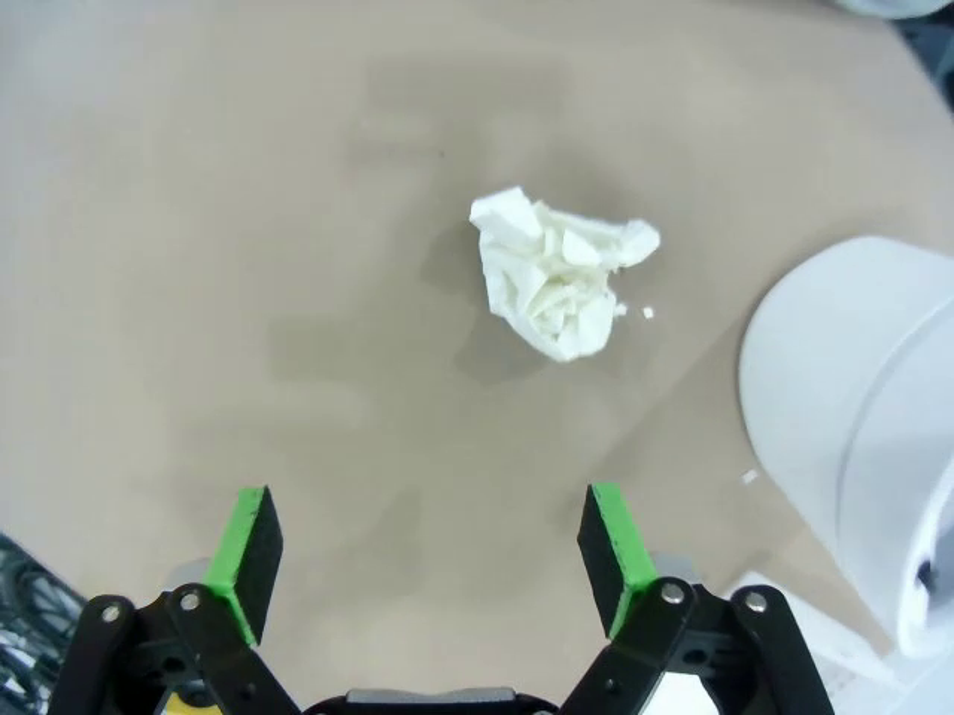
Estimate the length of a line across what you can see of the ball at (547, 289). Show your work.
Actual span ≈ 5.2 cm
Edge pixels: (533, 345), (568, 213)
Span in pixels = √((568 - 533)² + (345 - 213)²) = 137 px
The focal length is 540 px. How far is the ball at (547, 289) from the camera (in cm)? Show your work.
Depth = focal length × actual span / span in pixels = 540 × 5.2 / 137 = 20.5 cm
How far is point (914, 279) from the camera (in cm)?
15.6
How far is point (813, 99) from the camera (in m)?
0.194
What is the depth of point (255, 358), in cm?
23.4
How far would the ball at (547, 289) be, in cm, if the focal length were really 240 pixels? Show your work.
Depth = focal length × actual span / span in pixels = 240 × 5.2 / 137 = 9.1 cm
